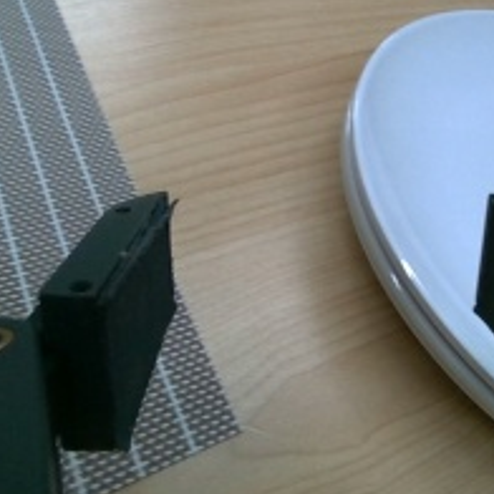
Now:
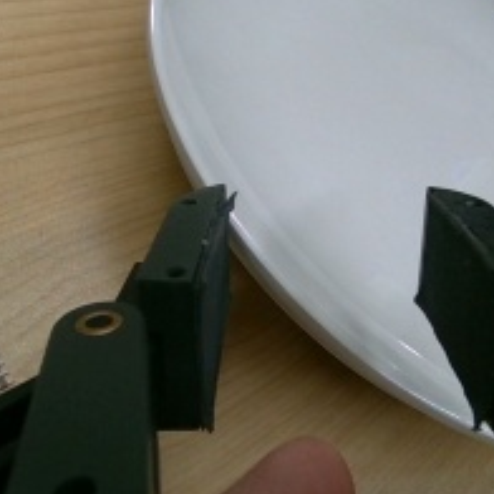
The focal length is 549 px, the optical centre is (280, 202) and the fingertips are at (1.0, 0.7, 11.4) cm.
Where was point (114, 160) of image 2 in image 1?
[309, 250]
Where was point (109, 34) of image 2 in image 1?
[301, 142]
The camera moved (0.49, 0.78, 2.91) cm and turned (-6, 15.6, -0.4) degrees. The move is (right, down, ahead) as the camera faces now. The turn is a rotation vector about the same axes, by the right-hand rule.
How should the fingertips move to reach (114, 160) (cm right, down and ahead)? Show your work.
In image 1: (309, 250)
Lens distortion: small
Corrected for the turn = (309, 250) rotated by (6, -15.6, 0.4) degrees = (157, 192)
Shift in x = 157 − 114 = 43 px
Pixels from centre = 157 − 280 = -123 px
Depth = (focal length × move right − pixels from centre × move ahead) / shift = (549 × 0.49 − (-123) × 2.91) / 43 = (269.01 − (-357.93)) / 43 = 626.94 / 43 = 14.6 cm
Right of the camera = (x − centre x) × depth / focal length = (114 − 280) × 14.6 / 549 = -4.4 cm
Down from the camera = (y − centre y) × depth / focal length = (160 − 202) × 14.6 / 549 = -1.1 cm
Offset = (right, down, depth) − fingertips = (-4.4, -1.1, 14.6) − (1.0, 0.7, 11.4) = (-5.4, -1.8, 3.2) cm
Would the fingertips close on that exact spot? no
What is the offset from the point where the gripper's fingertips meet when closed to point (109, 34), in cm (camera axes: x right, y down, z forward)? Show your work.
In image 1: (301, 142)
Lens distortion: small
Corrected for the turn = (301, 142) rotated by (6, -15.6, 0.4) degrees = (149, 80)
Shift in y = 80 − 34 = 46 px
Pixels from centre = 80 − 202 = -122 px
Depth = (focal length × move down − pixels from centre × move ahead) / shift = (549 × 0.78 − (-122) × 2.91) / 46 = (428.22 − (-355.02)) / 46 = 783.24 / 46 = 17.0 cm
Right of the camera = (x − centre x) × depth / focal length = (109 − 280) × 17.0 / 549 = -5.3 cm
Down from the camera = (y − centre y) × depth / focal length = (34 − 202) × 17.0 / 549 = -5.2 cm
Offset = (right, down, depth) − fingertips = (-5.3, -5.2, 17.0) − (1.0, 0.7, 11.4) = (-6.3, -5.9, 5.6) cm
Would the fingertips close on that exact spot? no
